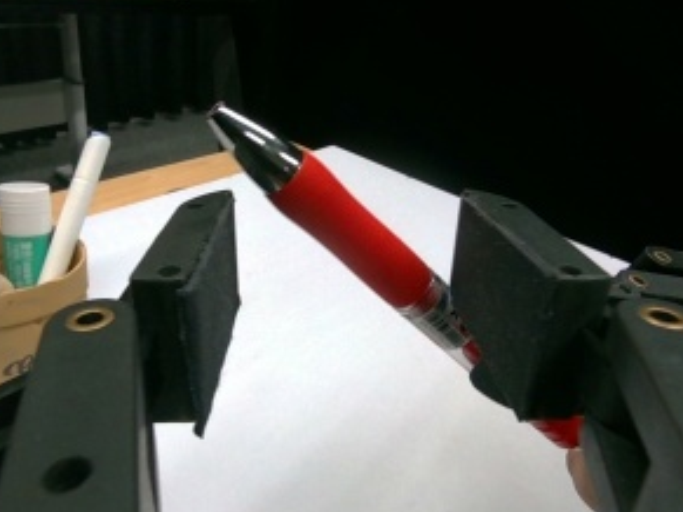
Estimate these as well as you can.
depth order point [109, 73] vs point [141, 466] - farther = Point [109, 73].
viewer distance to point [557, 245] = 9.3 cm.
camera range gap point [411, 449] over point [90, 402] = 23.8 cm.
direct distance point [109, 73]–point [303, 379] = 228.5 cm.
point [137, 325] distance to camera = 7.6 cm.
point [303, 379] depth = 32.7 cm.
